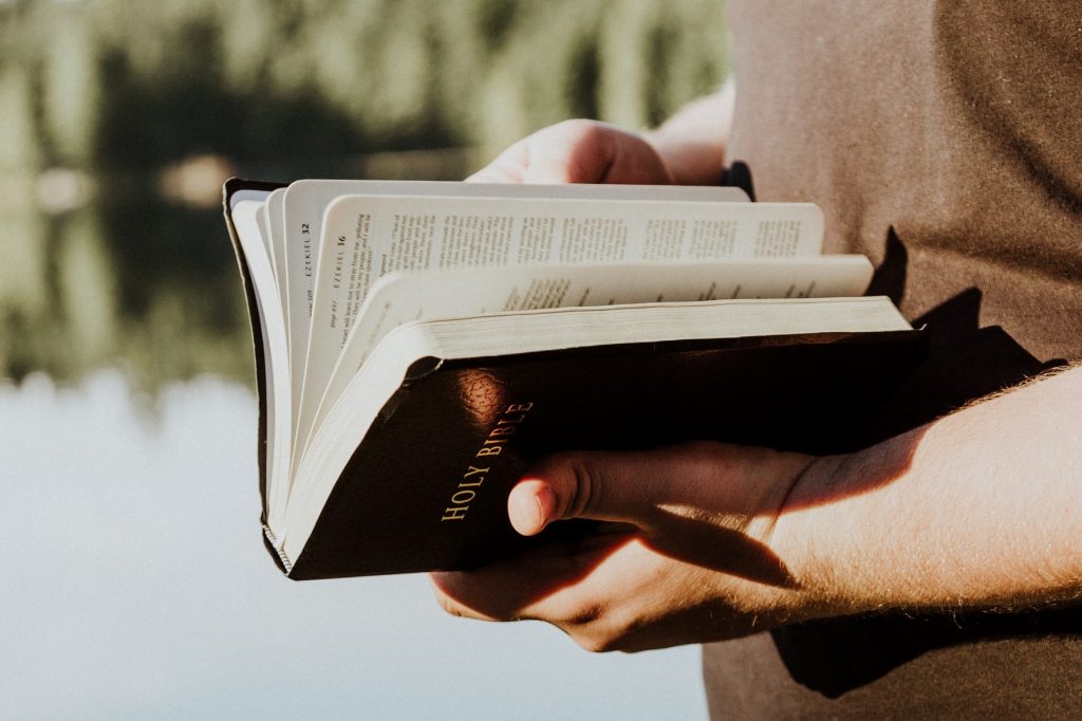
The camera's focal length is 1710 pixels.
What is the longest measurement of the book page seen at [574, 290]?
7.6 inches

Give me the range from the camera to the black leather book cover.
24.7 inches

